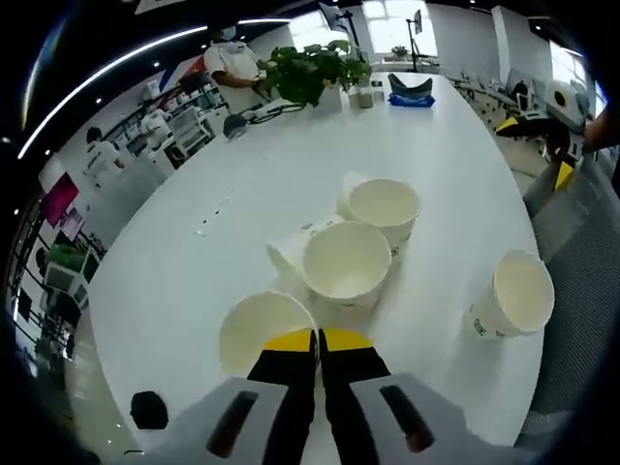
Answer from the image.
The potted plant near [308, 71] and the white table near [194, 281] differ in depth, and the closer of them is the white table.
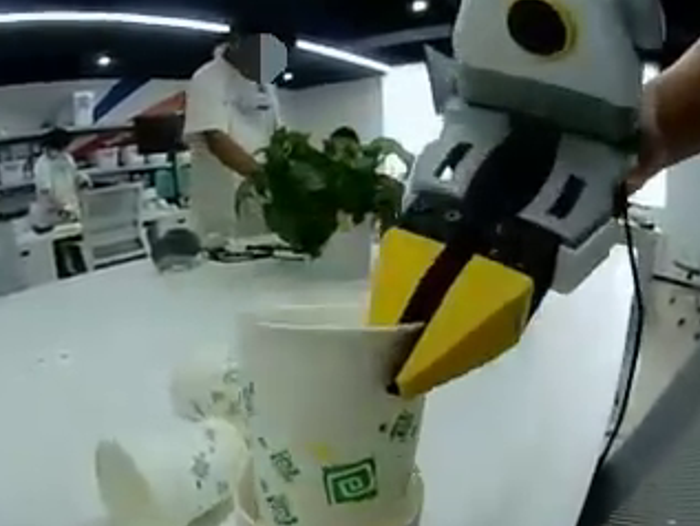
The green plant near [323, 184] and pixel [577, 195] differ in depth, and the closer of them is pixel [577, 195].
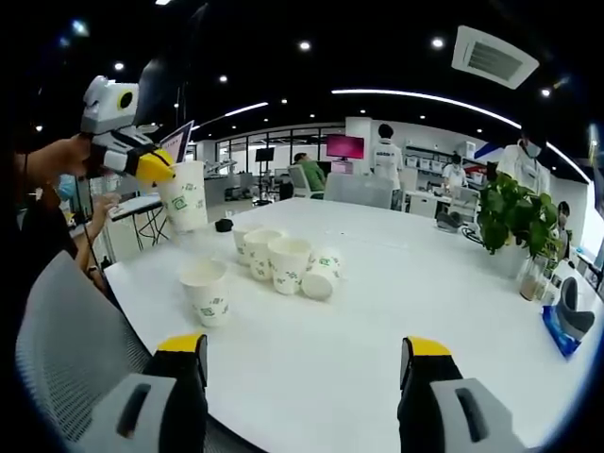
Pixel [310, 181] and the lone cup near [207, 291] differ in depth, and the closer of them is the lone cup near [207, 291].
